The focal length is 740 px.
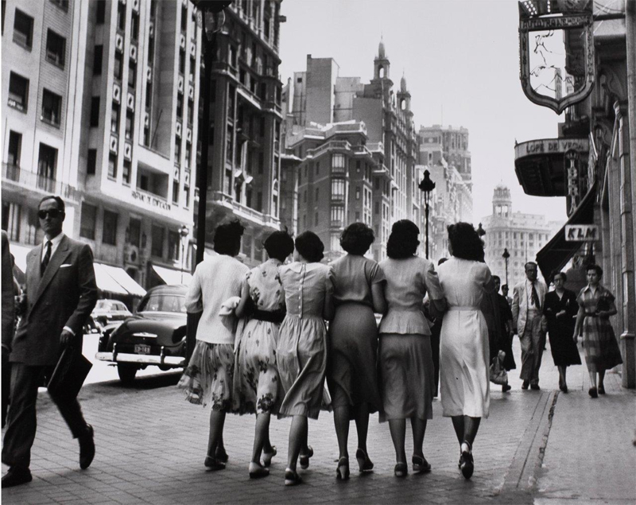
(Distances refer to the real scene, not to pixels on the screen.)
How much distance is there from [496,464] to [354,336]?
1.58 m

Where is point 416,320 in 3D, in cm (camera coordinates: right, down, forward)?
(76, 53, 572)

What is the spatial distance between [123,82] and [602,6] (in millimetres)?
32192

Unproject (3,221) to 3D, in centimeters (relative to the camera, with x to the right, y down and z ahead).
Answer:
(-1219, -120, 2875)

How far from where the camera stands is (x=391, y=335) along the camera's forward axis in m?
5.71

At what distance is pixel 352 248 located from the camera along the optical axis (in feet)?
19.1

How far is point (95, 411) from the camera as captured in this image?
920cm

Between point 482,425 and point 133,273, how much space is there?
3558 centimetres

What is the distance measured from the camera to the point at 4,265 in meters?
5.34

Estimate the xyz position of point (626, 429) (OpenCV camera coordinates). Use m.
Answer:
(3.16, 1.81, 7.58)

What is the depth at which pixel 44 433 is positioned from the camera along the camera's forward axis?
24.4ft

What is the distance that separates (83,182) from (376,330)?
1324 inches

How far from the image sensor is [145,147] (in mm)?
41750

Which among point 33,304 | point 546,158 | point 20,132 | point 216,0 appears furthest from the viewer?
point 20,132

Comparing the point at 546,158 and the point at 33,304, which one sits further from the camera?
the point at 546,158

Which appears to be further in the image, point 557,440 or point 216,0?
point 216,0

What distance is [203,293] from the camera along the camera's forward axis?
6012 mm

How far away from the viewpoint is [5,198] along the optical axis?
29.7 meters

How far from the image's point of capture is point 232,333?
5.88 m

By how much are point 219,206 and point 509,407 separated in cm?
4416

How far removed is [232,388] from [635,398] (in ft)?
22.1

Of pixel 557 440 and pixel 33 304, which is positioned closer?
pixel 33 304

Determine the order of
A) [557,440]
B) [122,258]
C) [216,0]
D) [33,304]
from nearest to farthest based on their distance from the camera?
[33,304]
[557,440]
[216,0]
[122,258]
